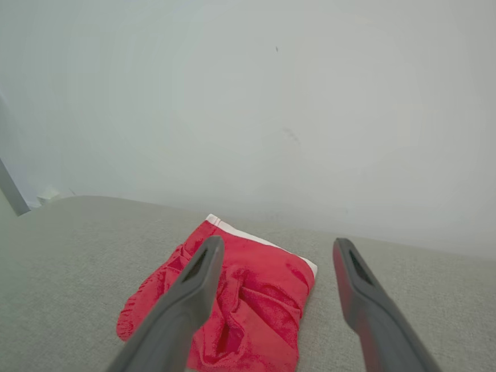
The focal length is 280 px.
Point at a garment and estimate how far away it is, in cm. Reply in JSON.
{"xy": [243, 354], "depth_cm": 20.4}
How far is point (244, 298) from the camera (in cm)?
24.9
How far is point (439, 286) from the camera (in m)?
0.29
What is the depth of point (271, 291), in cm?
25.1
